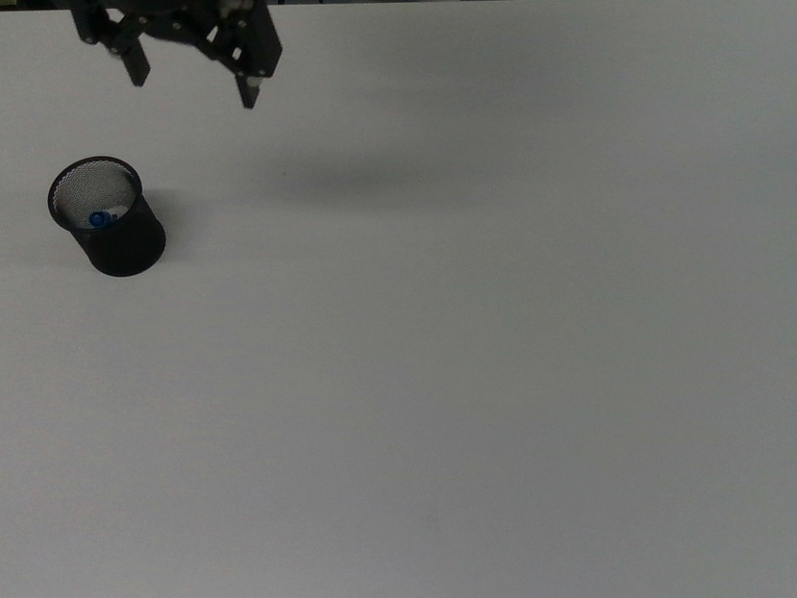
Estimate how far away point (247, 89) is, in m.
0.670
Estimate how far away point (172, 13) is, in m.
0.607
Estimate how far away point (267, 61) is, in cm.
63.2
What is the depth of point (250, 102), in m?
0.682
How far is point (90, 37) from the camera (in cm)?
64.7
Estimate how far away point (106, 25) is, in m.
0.651
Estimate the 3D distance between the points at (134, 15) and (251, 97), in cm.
10.7
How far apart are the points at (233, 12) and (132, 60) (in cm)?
12.0
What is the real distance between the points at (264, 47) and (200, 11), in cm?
5.0
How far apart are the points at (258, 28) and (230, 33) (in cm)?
3.9
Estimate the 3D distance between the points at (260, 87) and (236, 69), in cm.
3.4
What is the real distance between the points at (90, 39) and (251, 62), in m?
0.124
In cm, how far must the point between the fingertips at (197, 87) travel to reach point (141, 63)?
4.5
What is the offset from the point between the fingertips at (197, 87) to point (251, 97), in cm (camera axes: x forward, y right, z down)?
-1.3, 4.7, 1.2
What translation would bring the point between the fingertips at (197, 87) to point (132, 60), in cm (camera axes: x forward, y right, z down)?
-2.5, -4.3, -1.4
